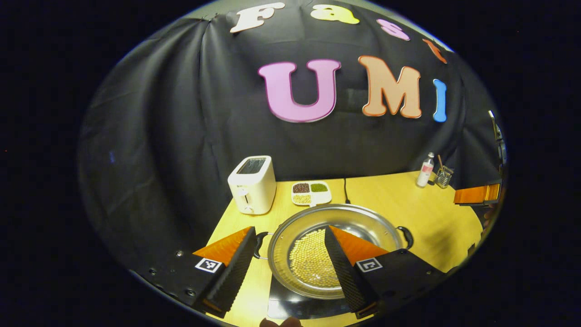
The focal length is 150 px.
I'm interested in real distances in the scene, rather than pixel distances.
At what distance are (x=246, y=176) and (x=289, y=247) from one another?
0.282 meters

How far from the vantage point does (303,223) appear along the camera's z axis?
338 mm

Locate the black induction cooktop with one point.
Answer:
(295,306)

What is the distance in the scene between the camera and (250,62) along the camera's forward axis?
429 millimetres

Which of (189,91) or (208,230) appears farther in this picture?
(208,230)

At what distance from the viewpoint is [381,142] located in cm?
56.0

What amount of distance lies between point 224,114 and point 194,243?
0.715 metres

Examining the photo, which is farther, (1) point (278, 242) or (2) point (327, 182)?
(2) point (327, 182)

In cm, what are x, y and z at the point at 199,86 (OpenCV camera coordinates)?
(-41.9, -41.4, 47.2)

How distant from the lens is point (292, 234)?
0.318 m

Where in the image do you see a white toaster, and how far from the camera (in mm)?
(252,184), 434 mm

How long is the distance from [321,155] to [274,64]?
476 millimetres

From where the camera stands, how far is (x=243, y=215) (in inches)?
19.19

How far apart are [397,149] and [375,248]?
2.279 feet

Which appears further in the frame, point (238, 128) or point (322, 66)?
point (238, 128)

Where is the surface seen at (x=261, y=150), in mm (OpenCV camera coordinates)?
(-128, -79, 626)

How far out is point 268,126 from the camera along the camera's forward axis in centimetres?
56.8

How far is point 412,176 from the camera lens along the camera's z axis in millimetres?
601

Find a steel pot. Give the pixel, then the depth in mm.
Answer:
(313, 218), 348 mm

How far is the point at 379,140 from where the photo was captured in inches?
21.88
